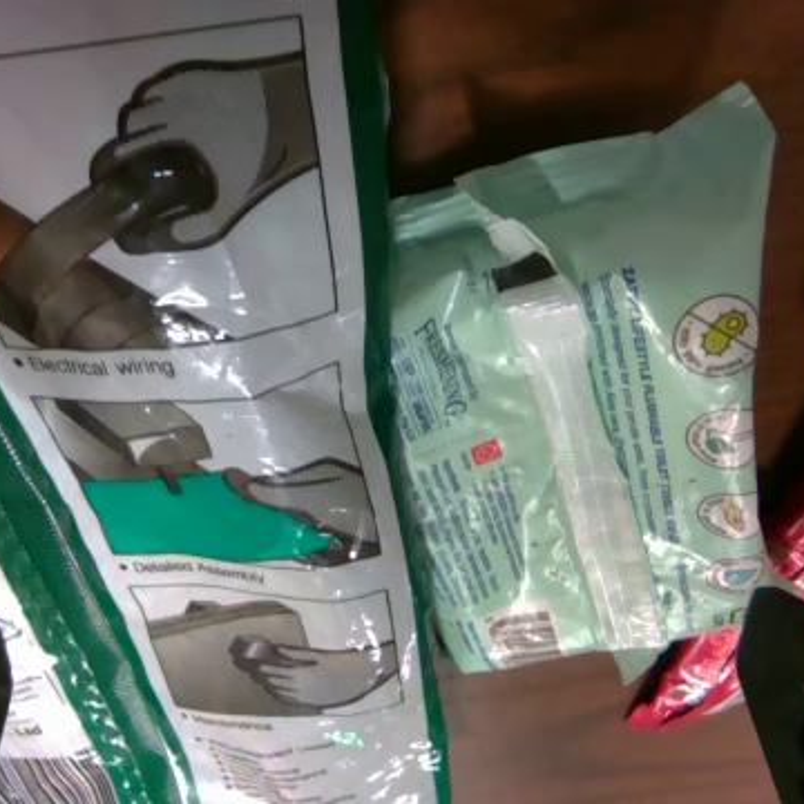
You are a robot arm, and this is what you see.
* **in-plane offset from the gripper's centerline to the pale green wipes pack seen at (579, 264):** right: 0.033 m, up: 0.044 m
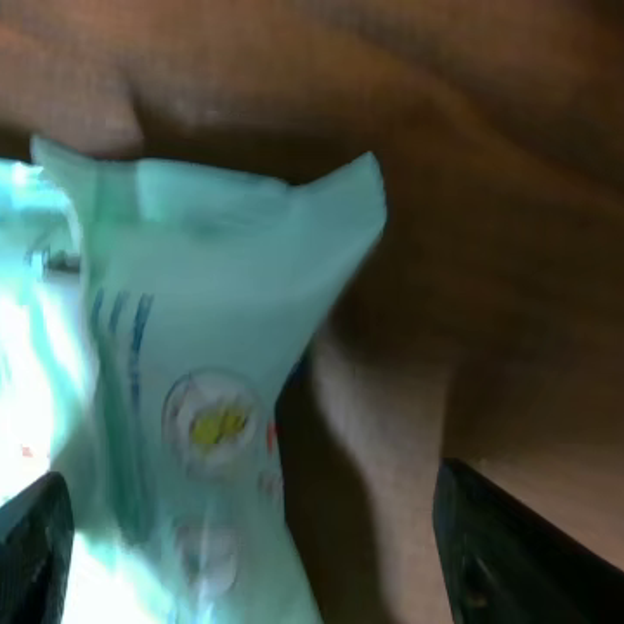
* **in-plane offset from the gripper's centerline to the pale green wipes pack seen at (118, 286):** left: 0.018 m, up: 0.038 m
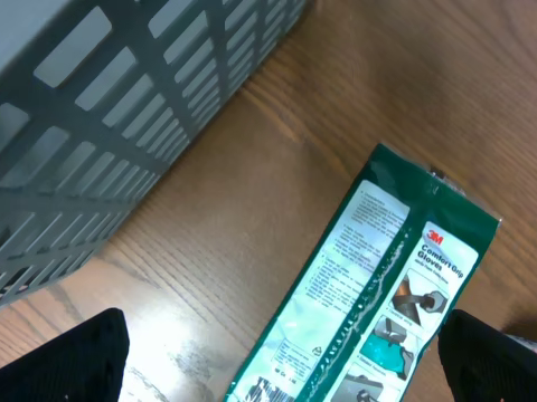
* **in-plane offset from the gripper's centerline to the grey basket seen at (50, 146):** left: 0.080 m, up: 0.034 m
